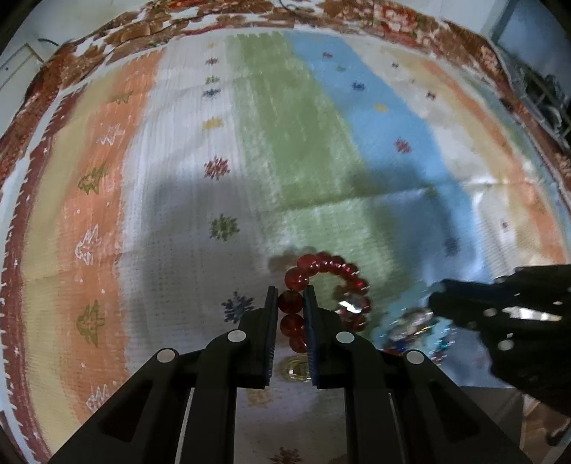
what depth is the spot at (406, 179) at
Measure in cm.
20 cm
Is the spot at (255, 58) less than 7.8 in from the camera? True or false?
false
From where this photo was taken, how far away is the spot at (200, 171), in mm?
180 mm
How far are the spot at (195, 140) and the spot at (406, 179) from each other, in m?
0.21 m
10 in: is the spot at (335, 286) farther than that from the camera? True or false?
false
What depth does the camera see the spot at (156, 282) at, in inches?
6 in
